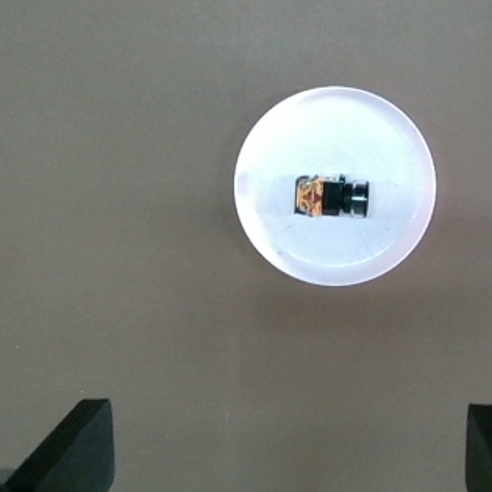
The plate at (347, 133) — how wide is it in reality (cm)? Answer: 18.4 cm wide.
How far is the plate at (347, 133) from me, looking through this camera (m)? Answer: It's roughly 0.556 m from the lens.
